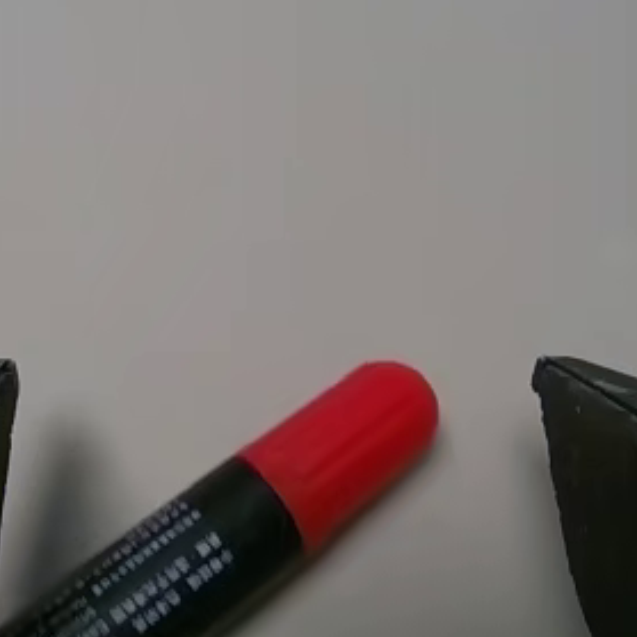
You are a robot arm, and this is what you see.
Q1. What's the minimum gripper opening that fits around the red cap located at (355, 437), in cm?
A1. ~1.7 centimeters.

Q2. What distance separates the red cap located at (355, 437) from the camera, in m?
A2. ~0.131 meters.

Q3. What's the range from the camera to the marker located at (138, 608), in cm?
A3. ~11.5 centimeters.

